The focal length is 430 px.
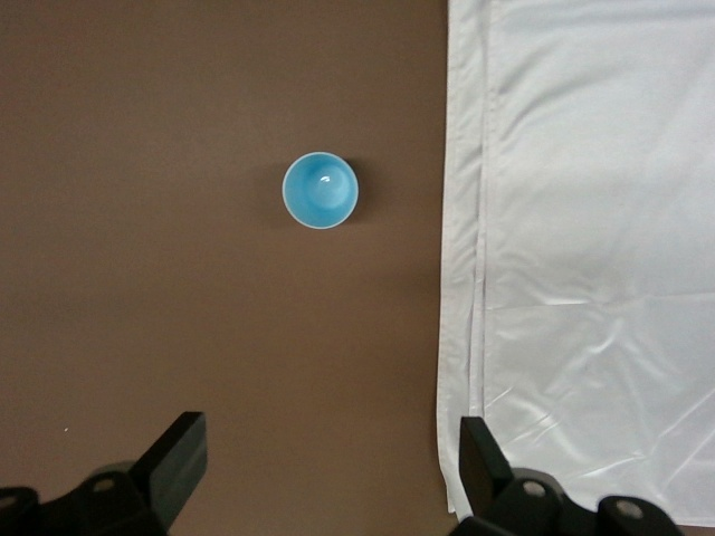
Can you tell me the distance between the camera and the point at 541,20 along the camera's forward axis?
46.4 centimetres

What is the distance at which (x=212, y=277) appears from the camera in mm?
547

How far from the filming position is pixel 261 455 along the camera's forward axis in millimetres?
607

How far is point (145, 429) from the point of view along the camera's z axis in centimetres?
60.2

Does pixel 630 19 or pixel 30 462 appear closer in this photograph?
pixel 630 19

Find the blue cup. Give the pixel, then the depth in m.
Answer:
(321,191), 0.514 m

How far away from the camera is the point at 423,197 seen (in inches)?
20.36

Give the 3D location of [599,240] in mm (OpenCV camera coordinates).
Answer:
(289, -39, 522)

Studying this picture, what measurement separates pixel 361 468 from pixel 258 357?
0.215 meters

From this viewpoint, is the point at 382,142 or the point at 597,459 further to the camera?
the point at 597,459

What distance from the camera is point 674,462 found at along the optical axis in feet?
1.942

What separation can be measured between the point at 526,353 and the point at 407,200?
252 mm

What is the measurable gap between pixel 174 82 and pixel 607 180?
515 millimetres

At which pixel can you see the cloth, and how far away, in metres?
[581,246], 0.524 metres

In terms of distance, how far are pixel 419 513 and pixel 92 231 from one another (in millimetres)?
586

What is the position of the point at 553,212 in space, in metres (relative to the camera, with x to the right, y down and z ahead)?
(0.230, -0.072, 0.515)

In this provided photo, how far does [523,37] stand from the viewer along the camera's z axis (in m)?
0.469

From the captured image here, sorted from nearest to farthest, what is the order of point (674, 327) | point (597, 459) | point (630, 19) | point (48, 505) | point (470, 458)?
point (48, 505)
point (470, 458)
point (630, 19)
point (674, 327)
point (597, 459)

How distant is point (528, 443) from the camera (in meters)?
0.589
